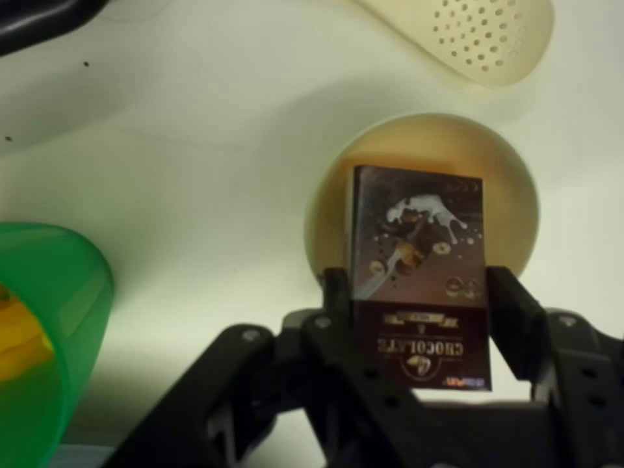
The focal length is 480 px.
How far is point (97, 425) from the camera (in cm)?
21.1
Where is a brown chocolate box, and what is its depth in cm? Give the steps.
Pixel: (413, 210)
Opposite edges: (412, 171), (421, 386)
Span in pixels = √((421 - 412)² + (386 - 171)²) = 215 px
Actual span ≈ 6.7 cm
Depth = focal length · actual span / span in pixels = 480 · 6.7 / 215 = 15.0 cm
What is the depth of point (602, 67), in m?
0.194
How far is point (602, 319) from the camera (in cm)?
22.6
